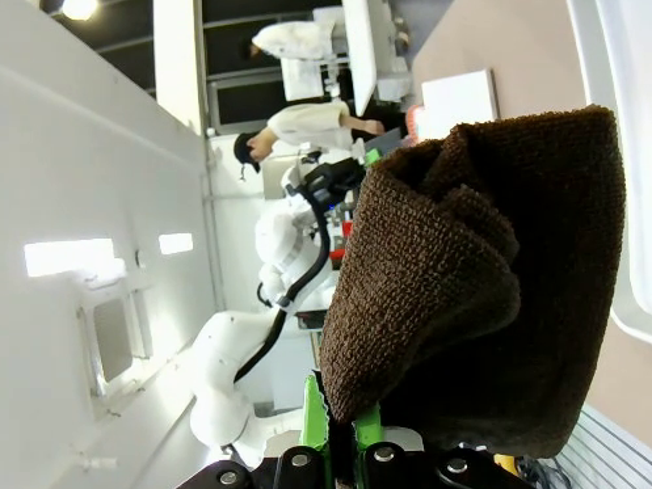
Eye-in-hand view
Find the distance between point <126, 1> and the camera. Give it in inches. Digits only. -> 220.7
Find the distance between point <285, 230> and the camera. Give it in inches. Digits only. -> 39.4
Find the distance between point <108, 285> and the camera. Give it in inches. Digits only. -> 121.3
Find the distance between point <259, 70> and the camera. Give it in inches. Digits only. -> 246.6
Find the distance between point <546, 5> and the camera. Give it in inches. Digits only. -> 18.1
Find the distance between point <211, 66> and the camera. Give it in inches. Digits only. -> 247.6
